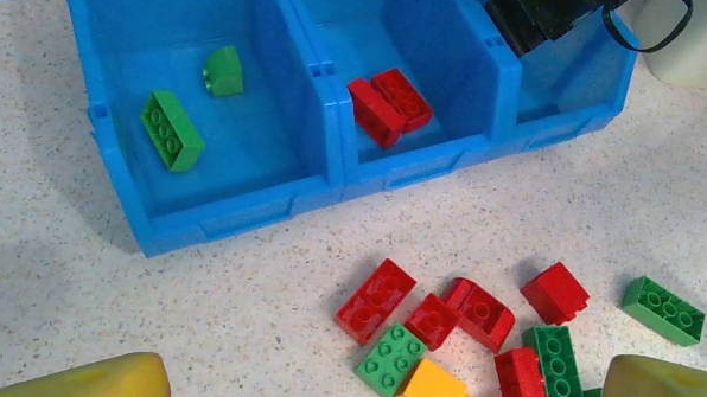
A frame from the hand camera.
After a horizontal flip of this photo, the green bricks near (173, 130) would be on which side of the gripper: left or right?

right

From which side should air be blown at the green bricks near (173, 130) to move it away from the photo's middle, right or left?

right

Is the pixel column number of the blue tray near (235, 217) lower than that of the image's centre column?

yes

